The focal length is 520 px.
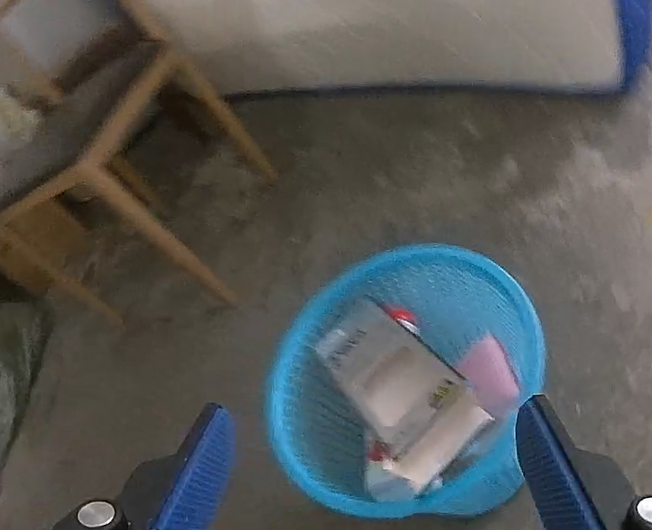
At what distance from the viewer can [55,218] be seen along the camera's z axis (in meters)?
1.475

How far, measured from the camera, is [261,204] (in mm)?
1104

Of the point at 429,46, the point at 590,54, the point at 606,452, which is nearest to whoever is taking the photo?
the point at 606,452

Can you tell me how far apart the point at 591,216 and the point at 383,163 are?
42.5 centimetres

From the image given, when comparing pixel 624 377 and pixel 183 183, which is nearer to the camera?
pixel 624 377

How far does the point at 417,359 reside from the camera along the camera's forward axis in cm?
41.0

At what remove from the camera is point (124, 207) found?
74.9 centimetres

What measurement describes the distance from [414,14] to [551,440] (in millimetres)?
966

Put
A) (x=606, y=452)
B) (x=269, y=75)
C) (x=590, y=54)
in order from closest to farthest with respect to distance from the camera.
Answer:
(x=606, y=452) < (x=590, y=54) < (x=269, y=75)

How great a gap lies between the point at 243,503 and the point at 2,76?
180.2 centimetres

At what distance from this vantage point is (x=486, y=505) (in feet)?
1.562

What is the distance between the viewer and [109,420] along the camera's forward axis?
947 millimetres

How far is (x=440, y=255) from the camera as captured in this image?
1.520 feet

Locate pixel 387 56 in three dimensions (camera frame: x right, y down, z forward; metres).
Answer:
(0.124, -0.442, 1.028)

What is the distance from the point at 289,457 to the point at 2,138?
2.137 meters

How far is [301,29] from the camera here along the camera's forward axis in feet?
3.641

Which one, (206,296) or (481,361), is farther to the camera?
(206,296)

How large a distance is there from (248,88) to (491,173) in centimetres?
88.0

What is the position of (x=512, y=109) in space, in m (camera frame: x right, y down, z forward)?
(0.338, -0.290, 0.879)

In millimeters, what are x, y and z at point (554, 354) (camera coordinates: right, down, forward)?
(274, 107, 575)

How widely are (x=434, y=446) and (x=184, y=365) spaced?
671mm

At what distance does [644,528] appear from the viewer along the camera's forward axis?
0.059 meters

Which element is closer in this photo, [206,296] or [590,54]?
[590,54]
